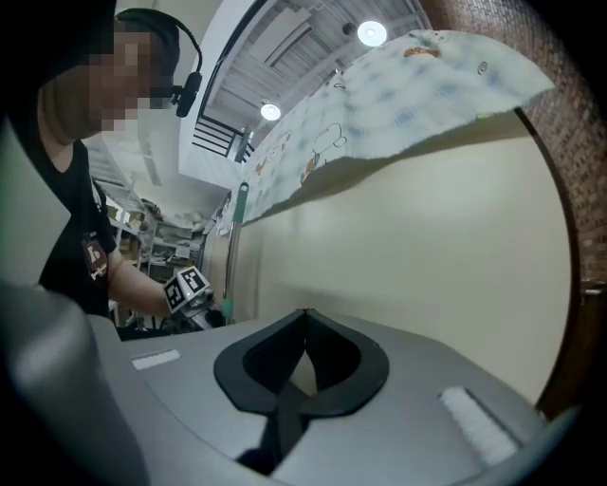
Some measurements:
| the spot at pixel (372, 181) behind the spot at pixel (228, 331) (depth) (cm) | 11.8 |
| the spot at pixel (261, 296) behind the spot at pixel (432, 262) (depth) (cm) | 25.0 |
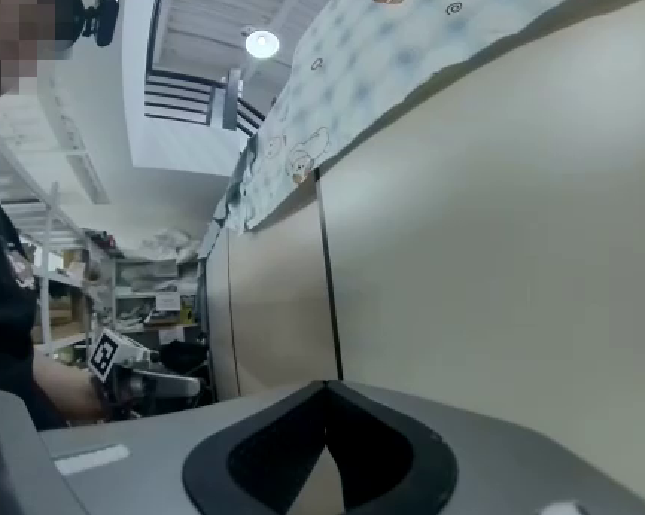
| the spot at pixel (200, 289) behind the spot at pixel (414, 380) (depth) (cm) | 153.2 |
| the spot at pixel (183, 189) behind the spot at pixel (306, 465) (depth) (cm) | 214.6 |
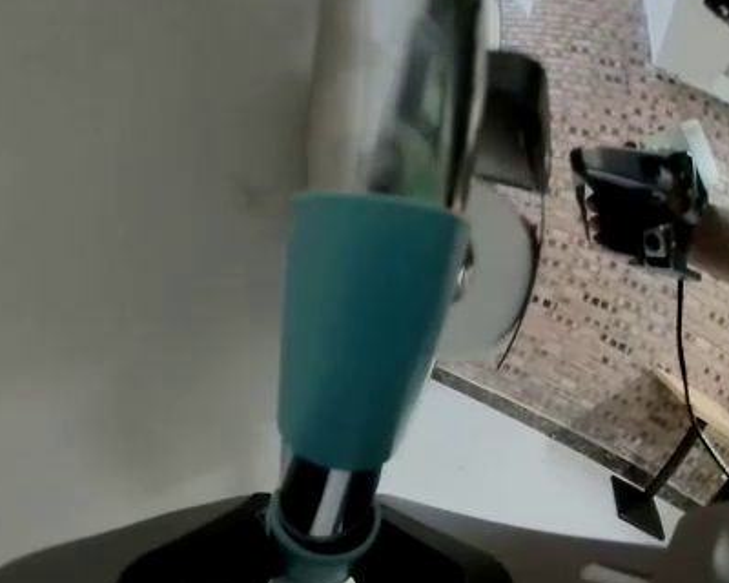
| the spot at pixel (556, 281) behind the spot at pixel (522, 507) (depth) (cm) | 62.8 |
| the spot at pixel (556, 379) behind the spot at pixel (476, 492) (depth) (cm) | 58.2 |
